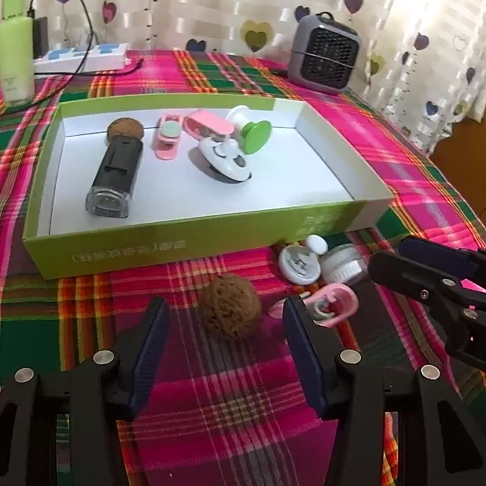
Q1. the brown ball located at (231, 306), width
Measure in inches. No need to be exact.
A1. 1

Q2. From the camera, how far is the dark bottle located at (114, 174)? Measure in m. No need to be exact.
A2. 0.16

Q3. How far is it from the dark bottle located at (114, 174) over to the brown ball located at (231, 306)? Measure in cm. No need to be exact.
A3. 11

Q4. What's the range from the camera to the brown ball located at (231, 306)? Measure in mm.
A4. 119

